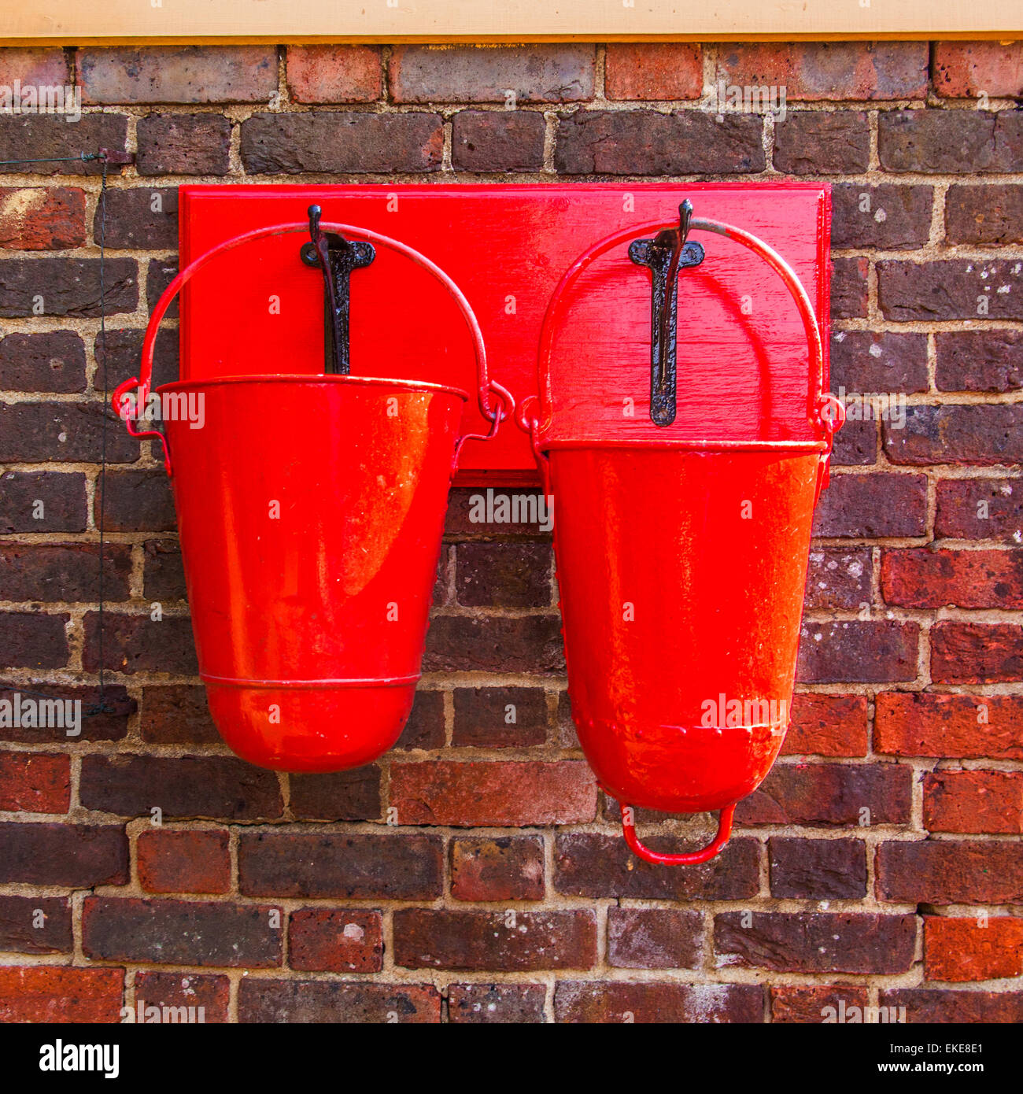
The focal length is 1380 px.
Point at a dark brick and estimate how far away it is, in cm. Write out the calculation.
Position in the image: (658, 143)
Opposite edges: (555, 145), (761, 143)
Apparent span = sqrt((761 - 555)^2 + (145 - 143)^2) = 206 px
Physical span ≈ 22.5 cm
Depth = focal length * physical span / apparent span = 1380 * 22.5 / 206 = 150.7 cm
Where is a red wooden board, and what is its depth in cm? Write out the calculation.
Position in the image: (518, 297)
Opposite edges: (193, 279), (824, 314)
Apparent span = sqrt((824 - 193)^2 + (314 - 279)^2) = 632 px
Physical span ≈ 67.9 cm
Depth = focal length * physical span / apparent span = 1380 * 67.9 / 632 = 148.3 cm
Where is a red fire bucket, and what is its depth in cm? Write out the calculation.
Position in the image: (681, 583)
Opposite edges: (667, 224), (685, 859)
Apparent span = sqrt((685 - 667)^2 + (859 - 224)^2) = 635 px
Physical span ≈ 58.7 cm
Depth = focal length * physical span / apparent span = 1380 * 58.7 / 635 = 127.6 cm
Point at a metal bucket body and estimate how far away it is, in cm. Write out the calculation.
Position in the image: (312, 556)
Opposite edges: (302, 769), (319, 378)
Apparent span = sqrt((319 - 302)^2 + (769 - 378)^2) = 391 px
Physical span ≈ 36.8 cm
Depth = focal length * physical span / apparent span = 1380 * 36.8 / 391 = 129.9 cm
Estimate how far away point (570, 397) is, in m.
1.482
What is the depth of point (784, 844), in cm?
150.5
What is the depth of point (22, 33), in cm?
150.6
